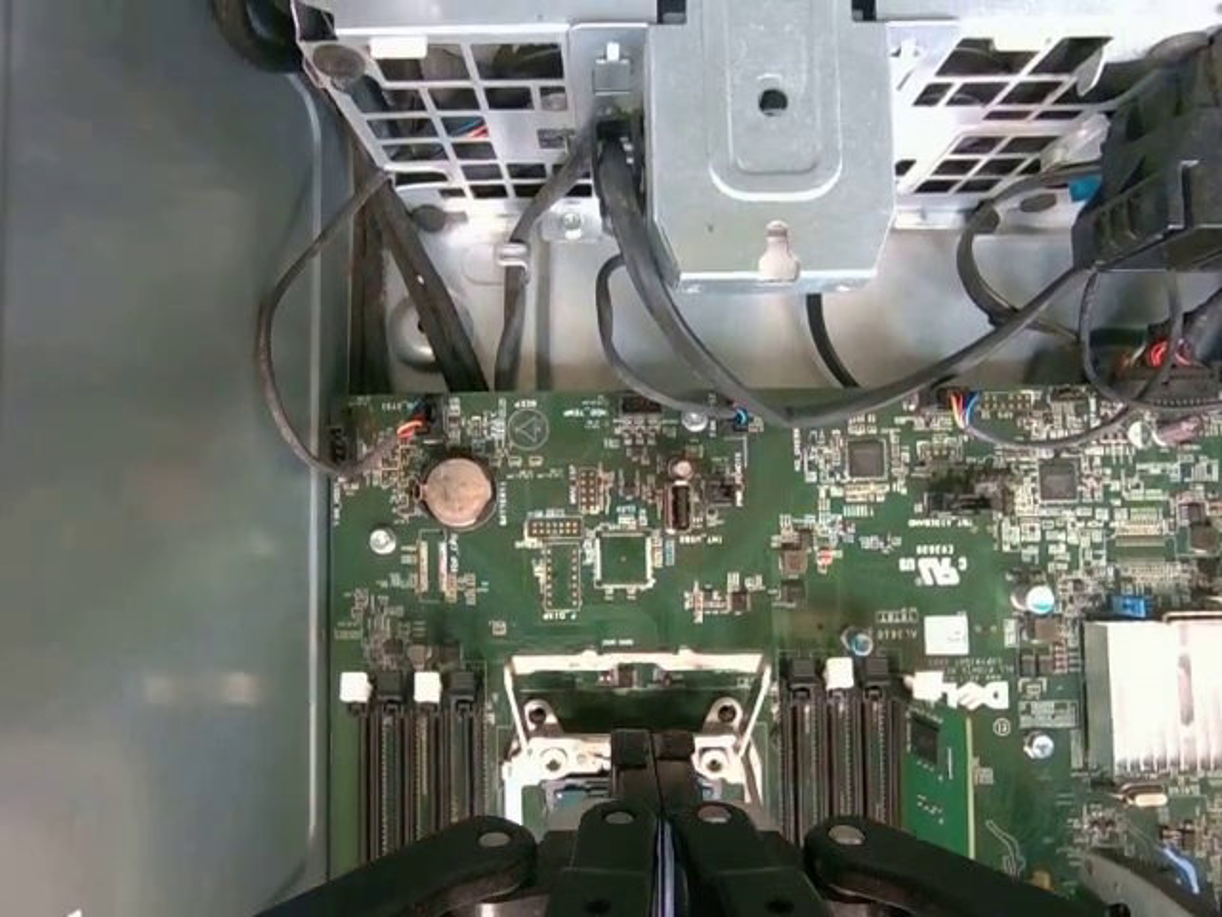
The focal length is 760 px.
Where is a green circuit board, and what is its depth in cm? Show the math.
Position in the image: (884, 543)
Endpoints: (330, 634), (1083, 648)
Size in pixels = sqrt((1083 - 330)^2 + (648 - 634)^2) = 753 px
True size: about 22.6 cm
Depth = focal length * true size / size in pixels = 760 * 22.6 / 753 = 22.8 cm
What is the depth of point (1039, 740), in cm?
22.2
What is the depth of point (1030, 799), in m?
0.222
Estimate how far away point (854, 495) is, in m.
0.228
